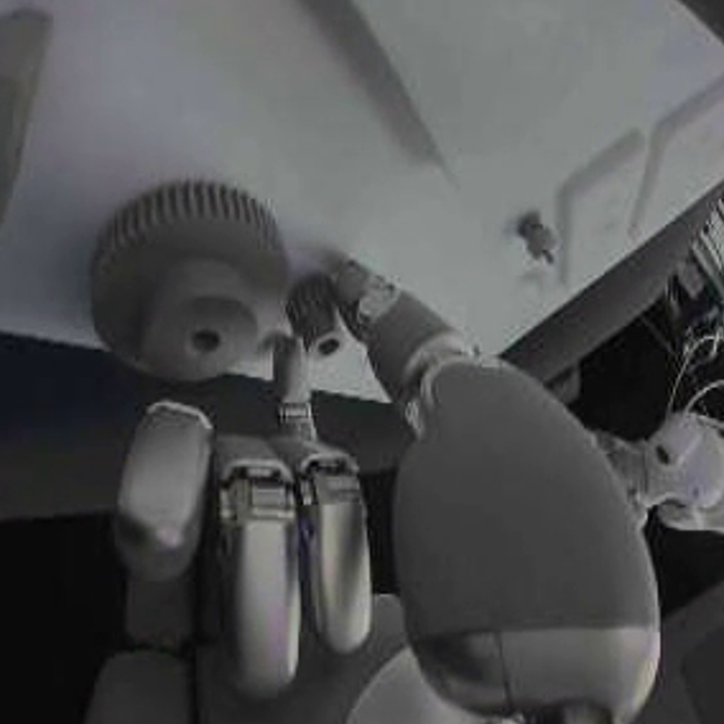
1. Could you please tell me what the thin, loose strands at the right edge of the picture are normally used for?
Carrying electricity or signals
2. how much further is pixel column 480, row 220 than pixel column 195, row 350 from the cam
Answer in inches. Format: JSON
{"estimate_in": 1.9}
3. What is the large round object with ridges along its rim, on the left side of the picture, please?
A gear
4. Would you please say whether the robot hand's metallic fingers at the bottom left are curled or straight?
Curled
